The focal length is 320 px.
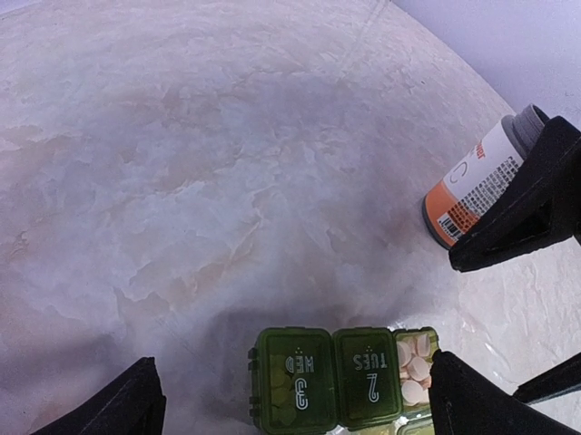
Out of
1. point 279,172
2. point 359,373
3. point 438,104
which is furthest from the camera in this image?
point 438,104

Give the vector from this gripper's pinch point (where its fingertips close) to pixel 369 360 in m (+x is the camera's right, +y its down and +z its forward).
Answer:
(0.029, 0.005, 0.021)

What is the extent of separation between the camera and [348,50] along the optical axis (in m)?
0.31

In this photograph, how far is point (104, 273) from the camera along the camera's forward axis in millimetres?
120

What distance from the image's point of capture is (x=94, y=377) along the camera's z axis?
9.8 centimetres

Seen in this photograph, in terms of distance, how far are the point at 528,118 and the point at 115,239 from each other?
0.713 feet

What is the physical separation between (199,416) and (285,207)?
11.1 centimetres

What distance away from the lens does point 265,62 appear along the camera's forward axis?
0.24 m

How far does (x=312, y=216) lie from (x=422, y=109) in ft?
0.68

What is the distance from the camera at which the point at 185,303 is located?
0.419 feet

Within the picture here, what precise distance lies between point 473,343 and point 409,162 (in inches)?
5.58

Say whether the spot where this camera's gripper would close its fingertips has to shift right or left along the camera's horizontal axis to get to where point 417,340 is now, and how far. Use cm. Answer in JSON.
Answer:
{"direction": "right", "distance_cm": 5.6}

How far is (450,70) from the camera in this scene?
0.42 meters

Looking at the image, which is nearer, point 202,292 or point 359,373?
point 359,373

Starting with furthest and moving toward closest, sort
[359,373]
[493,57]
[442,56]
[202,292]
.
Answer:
[493,57] → [442,56] → [202,292] → [359,373]

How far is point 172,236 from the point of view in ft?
0.46

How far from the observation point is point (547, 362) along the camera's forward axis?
0.611 feet

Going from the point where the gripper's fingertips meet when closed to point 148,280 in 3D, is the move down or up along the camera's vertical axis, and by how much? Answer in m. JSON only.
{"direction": "up", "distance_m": 0.024}

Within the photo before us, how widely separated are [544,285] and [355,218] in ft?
0.71

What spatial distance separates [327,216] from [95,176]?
0.13m

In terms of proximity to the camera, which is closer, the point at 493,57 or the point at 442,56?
the point at 442,56

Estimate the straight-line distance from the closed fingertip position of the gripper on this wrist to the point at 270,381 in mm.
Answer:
12

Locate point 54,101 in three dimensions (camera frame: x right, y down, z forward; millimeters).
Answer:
(-147, -72, 151)

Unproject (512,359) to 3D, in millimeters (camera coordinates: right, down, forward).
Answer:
(156, 100, 174)

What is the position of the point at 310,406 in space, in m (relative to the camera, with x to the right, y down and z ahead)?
(0.007, 0.066, 0.099)

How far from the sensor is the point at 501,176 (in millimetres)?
148

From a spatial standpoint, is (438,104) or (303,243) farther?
(438,104)
